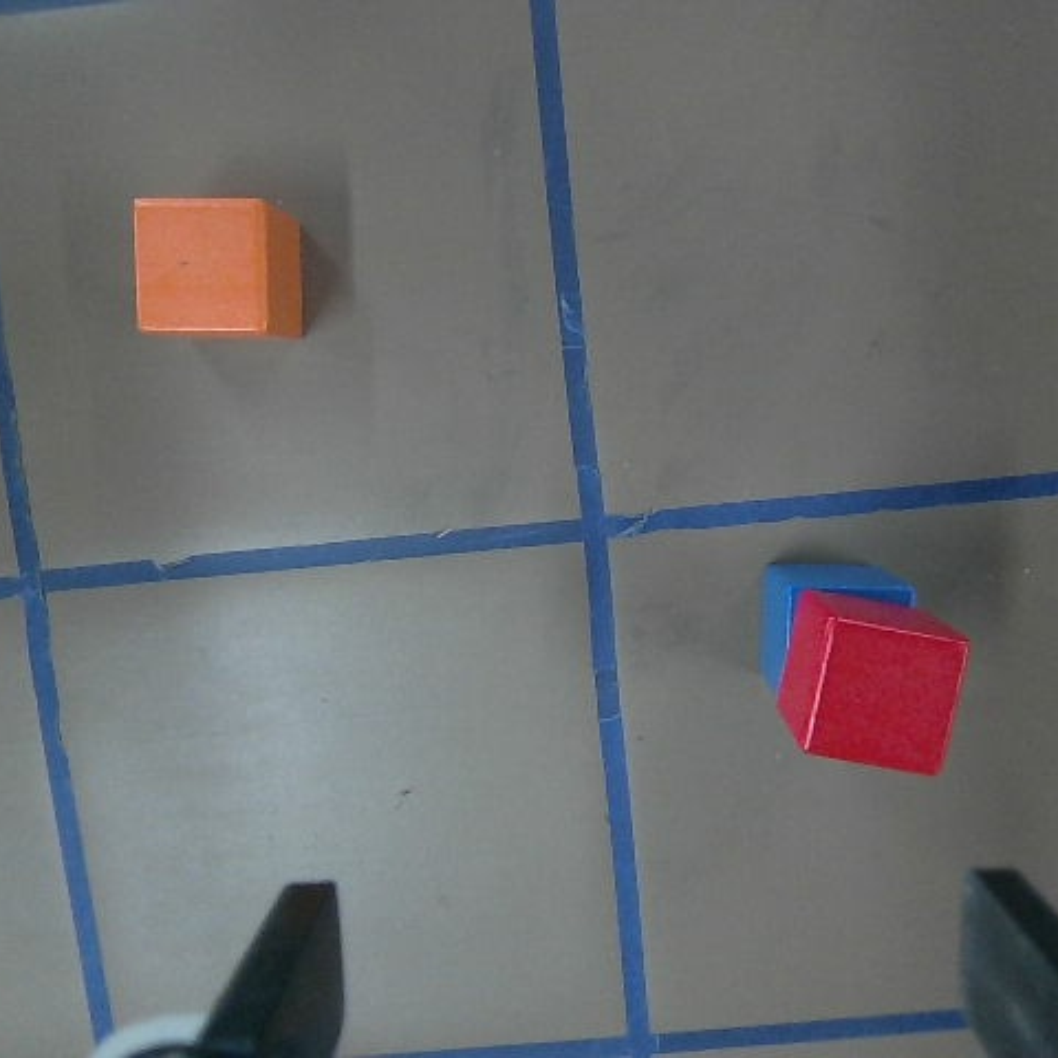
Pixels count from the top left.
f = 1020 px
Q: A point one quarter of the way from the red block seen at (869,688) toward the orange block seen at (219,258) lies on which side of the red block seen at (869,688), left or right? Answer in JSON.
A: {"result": "left"}
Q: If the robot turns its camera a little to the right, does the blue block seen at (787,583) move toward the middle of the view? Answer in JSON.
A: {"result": "yes"}
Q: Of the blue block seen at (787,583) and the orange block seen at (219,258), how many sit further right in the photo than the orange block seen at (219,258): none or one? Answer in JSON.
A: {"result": "one"}
